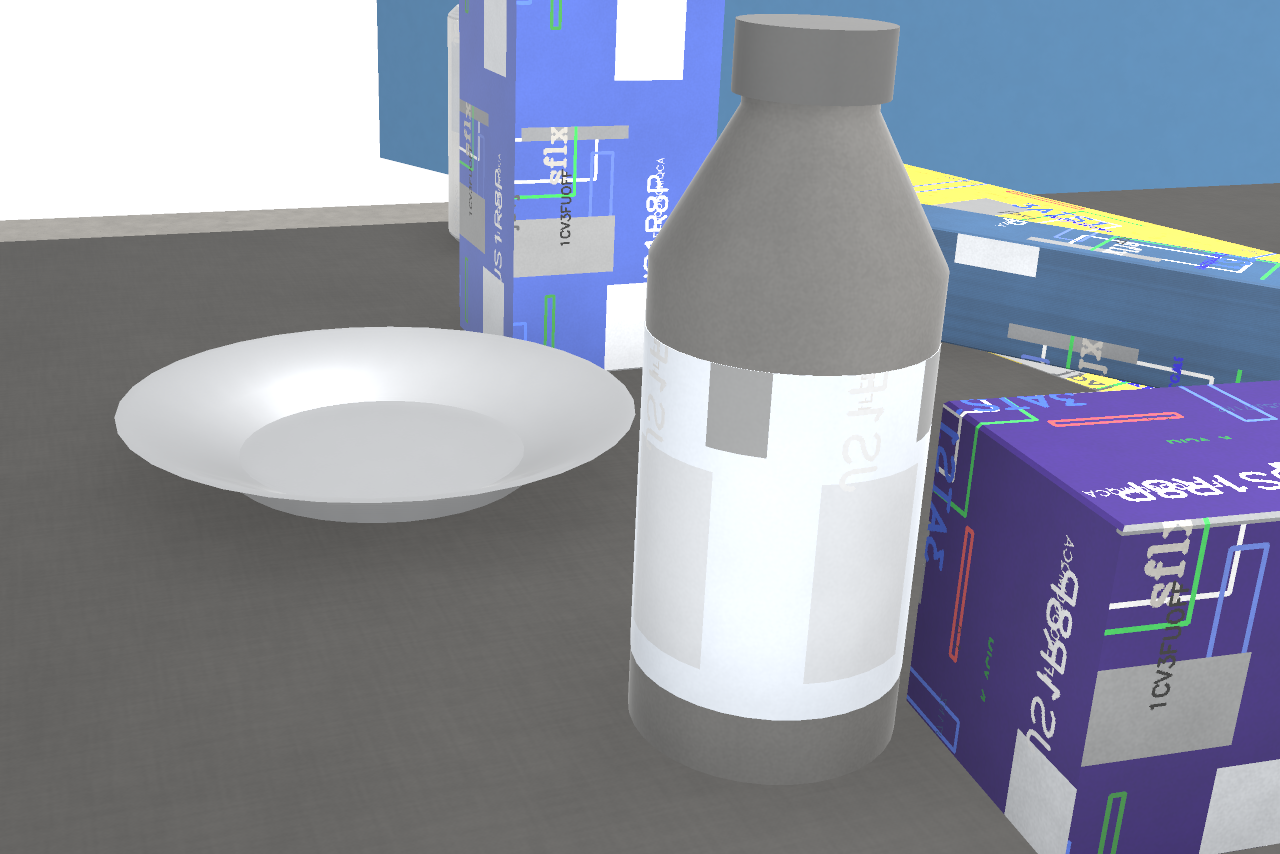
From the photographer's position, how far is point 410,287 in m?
0.619

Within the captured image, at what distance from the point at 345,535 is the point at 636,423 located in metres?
0.122

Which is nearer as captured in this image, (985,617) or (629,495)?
(985,617)

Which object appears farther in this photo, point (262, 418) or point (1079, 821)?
point (262, 418)

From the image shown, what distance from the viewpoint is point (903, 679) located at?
12.93 inches

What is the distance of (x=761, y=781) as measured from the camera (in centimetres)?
28.7

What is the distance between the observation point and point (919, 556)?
390 mm

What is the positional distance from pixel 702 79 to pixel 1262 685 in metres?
0.306

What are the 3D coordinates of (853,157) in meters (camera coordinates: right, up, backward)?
(0.038, 0.048, -0.257)

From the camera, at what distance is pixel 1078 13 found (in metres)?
3.721

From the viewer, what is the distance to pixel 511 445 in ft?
1.450

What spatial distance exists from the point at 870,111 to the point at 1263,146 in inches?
141.48

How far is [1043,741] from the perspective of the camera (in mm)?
265

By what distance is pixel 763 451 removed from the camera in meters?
0.263

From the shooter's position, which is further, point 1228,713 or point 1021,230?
point 1021,230

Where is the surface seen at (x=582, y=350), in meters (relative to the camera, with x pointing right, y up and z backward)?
(-0.021, 0.027, -0.517)

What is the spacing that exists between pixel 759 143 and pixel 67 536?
22.4 centimetres
